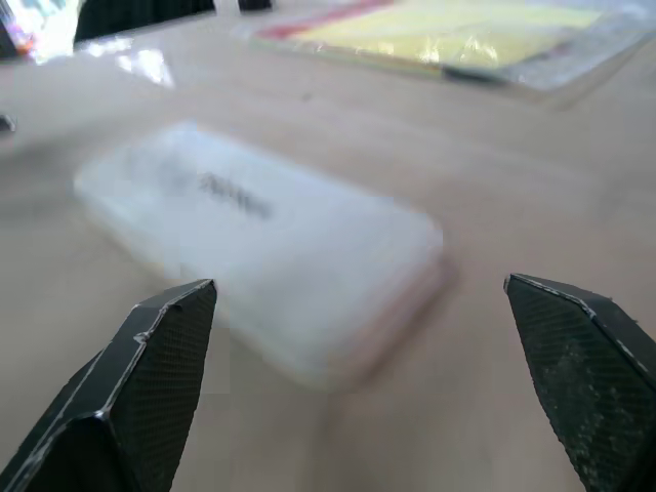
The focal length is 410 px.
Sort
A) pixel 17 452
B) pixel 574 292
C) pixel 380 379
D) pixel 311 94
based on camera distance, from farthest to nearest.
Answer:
pixel 311 94, pixel 380 379, pixel 574 292, pixel 17 452

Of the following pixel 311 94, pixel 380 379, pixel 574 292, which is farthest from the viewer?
pixel 311 94

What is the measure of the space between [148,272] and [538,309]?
5.72 inches

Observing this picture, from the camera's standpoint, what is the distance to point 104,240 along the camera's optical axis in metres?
0.19

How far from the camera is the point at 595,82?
27.5cm

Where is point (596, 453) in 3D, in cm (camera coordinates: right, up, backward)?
(4.6, -3.5, -6.7)

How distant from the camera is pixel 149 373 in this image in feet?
0.21

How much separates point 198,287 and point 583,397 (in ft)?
0.26

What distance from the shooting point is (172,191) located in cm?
19.0

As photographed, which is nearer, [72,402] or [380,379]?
[72,402]

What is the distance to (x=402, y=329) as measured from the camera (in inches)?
5.15

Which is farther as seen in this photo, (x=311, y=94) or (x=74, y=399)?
(x=311, y=94)

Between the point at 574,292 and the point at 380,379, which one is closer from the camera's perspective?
the point at 574,292

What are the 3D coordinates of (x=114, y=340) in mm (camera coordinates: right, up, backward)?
(-35, -16, -68)

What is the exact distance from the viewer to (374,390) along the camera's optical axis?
0.387ft

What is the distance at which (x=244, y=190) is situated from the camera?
18.1 centimetres

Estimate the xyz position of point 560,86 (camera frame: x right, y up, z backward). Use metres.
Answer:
(0.162, 0.108, -0.272)

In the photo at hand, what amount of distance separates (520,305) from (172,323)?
7.8 cm

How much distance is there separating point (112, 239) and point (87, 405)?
15.4 cm

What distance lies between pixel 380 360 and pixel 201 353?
58 mm

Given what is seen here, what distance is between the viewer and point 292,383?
0.391 ft

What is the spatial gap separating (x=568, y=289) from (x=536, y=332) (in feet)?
0.04

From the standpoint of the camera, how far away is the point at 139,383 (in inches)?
2.49
